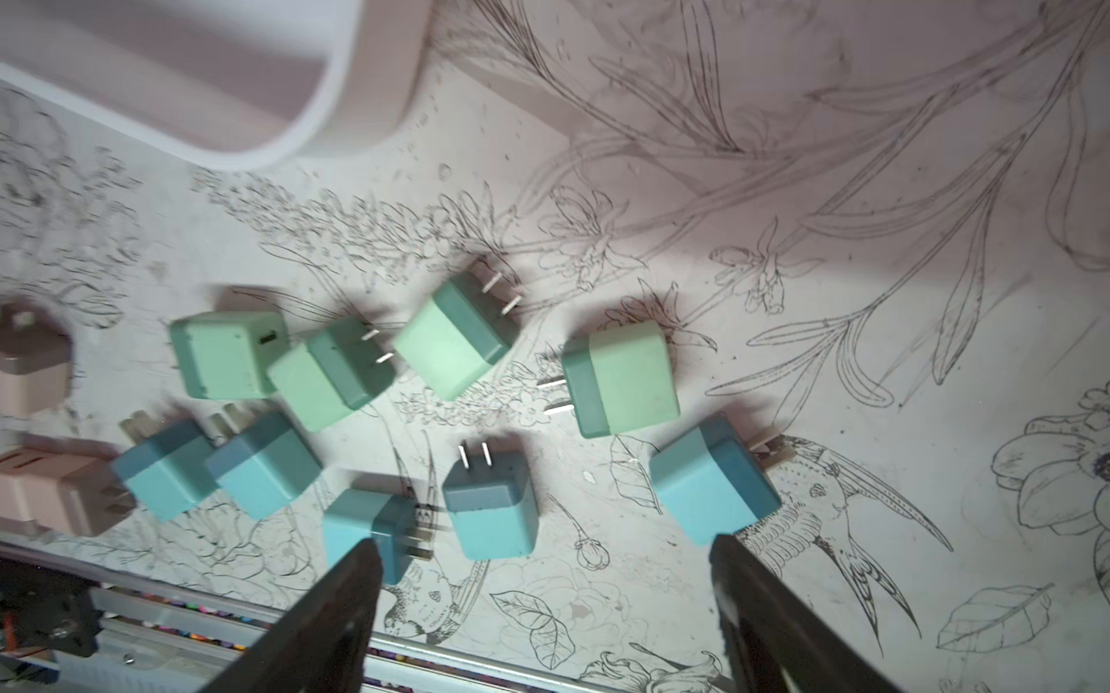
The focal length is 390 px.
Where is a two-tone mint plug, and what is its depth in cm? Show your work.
Location: (618, 379)
Edges: (594, 332), (619, 432)
Span in pixels = √((619 - 594)² + (432 - 332)²) = 103 px
True span ≈ 4.4 cm
Distance from the camera = focal length · true span / span in pixels = 390 · 4.4 / 103 = 16.7 cm
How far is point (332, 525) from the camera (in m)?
0.219
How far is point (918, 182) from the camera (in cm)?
15.7
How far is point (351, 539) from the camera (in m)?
0.219
